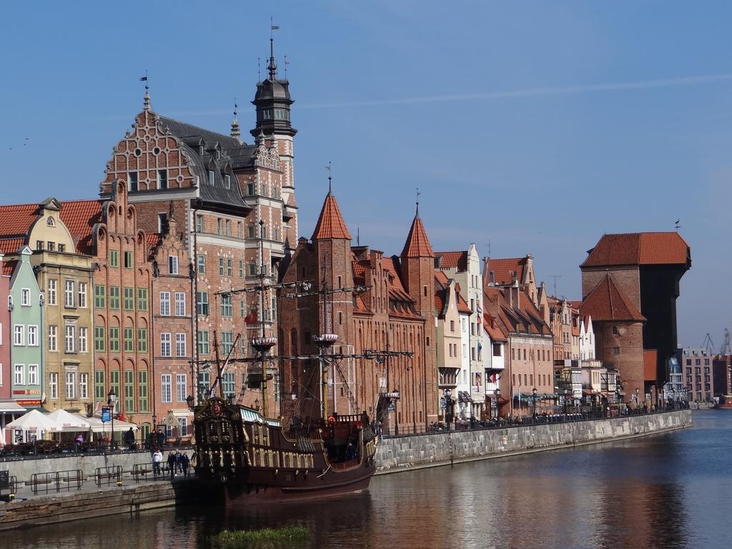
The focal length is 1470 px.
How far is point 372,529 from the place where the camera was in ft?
224

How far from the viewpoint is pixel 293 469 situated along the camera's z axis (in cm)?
7925

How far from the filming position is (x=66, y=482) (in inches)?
2832

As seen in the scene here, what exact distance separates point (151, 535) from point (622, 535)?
2130cm

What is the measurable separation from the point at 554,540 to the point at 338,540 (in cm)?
961

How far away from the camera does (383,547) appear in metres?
62.3

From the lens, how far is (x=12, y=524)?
63.2 metres

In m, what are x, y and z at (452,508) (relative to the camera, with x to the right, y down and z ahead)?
(4.50, 12.24, 76.75)

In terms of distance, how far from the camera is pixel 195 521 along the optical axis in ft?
230

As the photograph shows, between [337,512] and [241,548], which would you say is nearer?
[241,548]

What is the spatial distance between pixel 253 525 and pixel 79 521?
816cm

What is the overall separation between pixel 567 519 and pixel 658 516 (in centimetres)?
479

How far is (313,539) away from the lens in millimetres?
65000

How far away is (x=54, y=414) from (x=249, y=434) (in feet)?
37.9

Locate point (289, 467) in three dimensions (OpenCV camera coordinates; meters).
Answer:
(-4.09, 10.35, 78.88)

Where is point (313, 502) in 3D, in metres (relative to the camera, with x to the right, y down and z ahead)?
(-2.86, 12.42, 79.88)

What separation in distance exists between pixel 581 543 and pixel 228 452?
20277 millimetres

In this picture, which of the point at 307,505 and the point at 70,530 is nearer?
the point at 70,530

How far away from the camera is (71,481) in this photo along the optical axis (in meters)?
72.2

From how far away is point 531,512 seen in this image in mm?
76000
